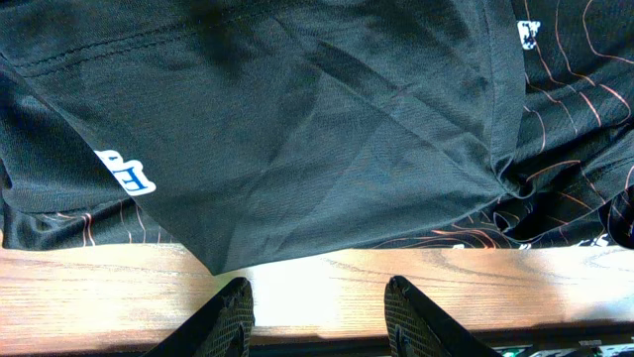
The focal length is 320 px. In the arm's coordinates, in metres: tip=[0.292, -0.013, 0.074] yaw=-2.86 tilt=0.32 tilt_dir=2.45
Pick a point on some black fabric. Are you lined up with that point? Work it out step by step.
Black fabric: pixel (340, 124)
Spot straight below the gripper: (290, 154)
Error right in the image: about 0.023 m
Error up in the image: about 0.012 m
Image right, in the arm's axes = (cos(yaw), sin(yaw)) = (cos(-2.86), sin(-2.86)) = (-0.961, -0.278)
Image up, in the arm's axes = (-sin(yaw), cos(yaw)) = (0.278, -0.961)
Move = error right * image right + error up * image up = 0.023 * (-0.961, -0.278) + 0.012 * (0.278, -0.961) = (-0.019, -0.018) m
New position = tip + move = (0.292, -0.013) + (-0.019, -0.018) = (0.273, -0.031) m
Distance to move = sqrt((-0.019)^2 + (-0.018)^2) = 0.026 m
Lined up (within 0.02 m)? 0.026 >= 0.02, so no
